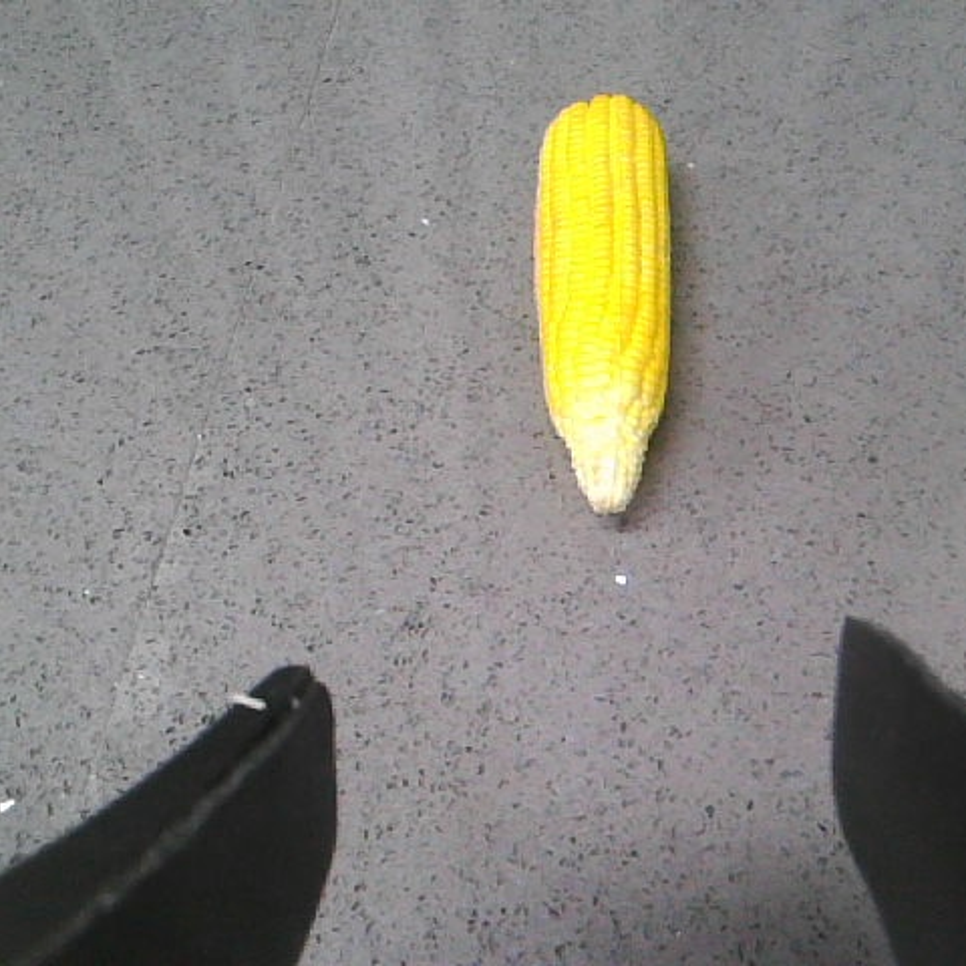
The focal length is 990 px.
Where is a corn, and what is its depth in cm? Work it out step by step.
Position in the image: (602, 246)
Endpoints: (538, 303), (669, 303)
Apparent span = 669 - 538 = 131 px
Actual span ≈ 4.6 cm
Distance = focal length * actual span / apparent span = 990 * 4.6 / 131 = 34.8 cm
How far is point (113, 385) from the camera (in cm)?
36.0
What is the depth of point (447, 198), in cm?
42.5
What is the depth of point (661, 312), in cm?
34.2
